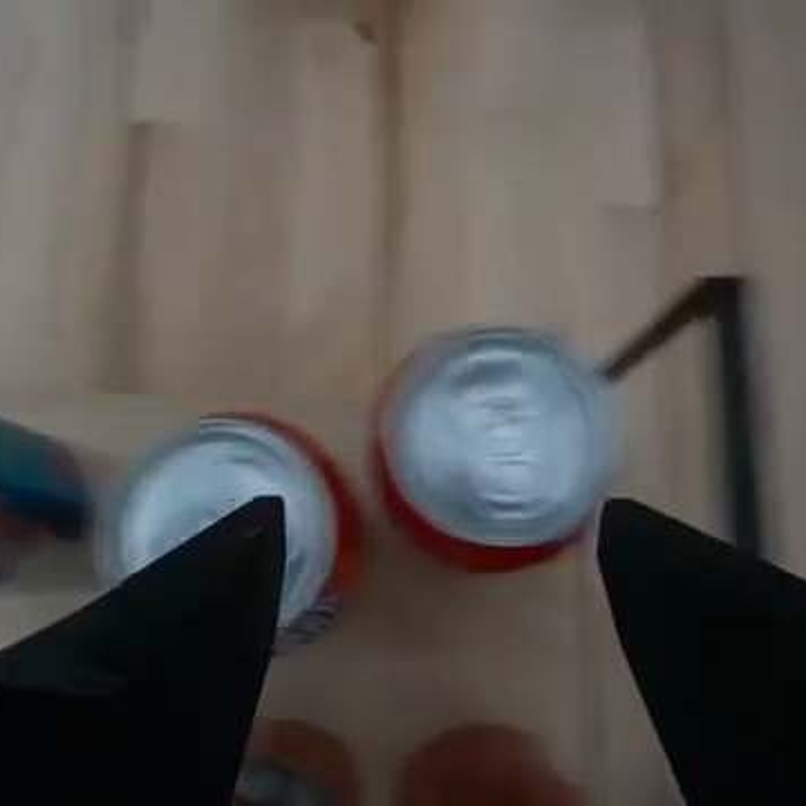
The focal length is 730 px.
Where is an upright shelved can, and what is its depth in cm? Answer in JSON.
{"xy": [495, 444], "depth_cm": 17.2}
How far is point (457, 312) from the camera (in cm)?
35.4
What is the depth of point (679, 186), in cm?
36.6
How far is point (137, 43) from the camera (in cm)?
39.6
